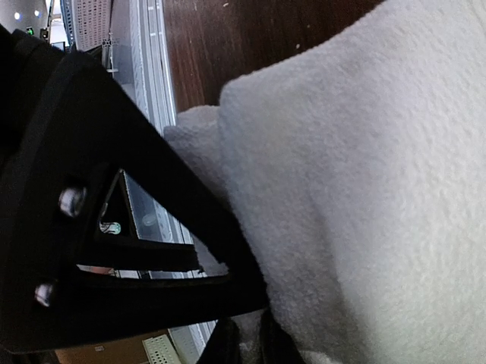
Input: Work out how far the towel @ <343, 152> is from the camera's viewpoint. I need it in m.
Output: approx. 0.056m
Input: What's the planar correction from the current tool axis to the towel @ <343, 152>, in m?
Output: right 0.020m, then up 0.071m
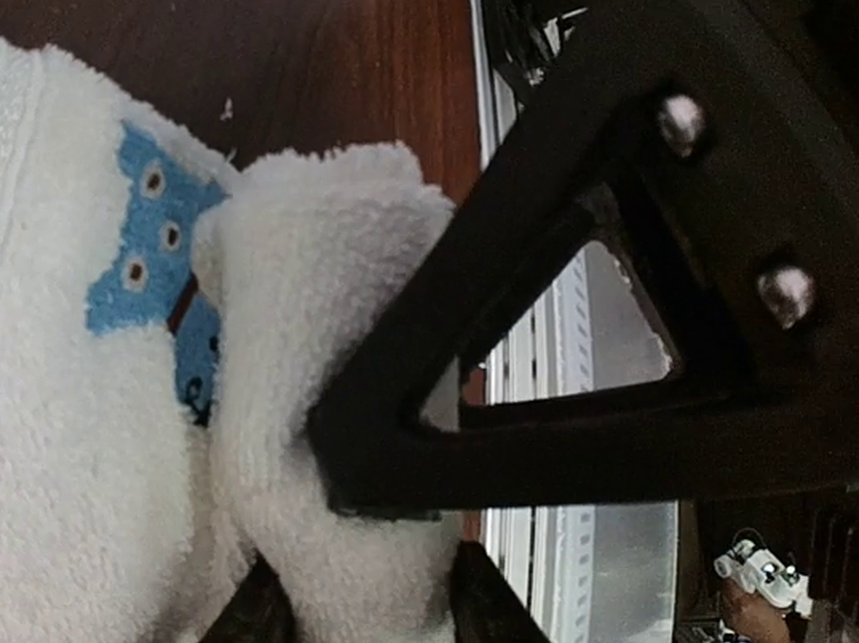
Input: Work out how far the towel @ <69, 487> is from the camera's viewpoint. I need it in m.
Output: approx. 0.059m
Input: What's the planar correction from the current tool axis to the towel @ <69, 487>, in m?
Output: left 0.039m, then up 0.039m
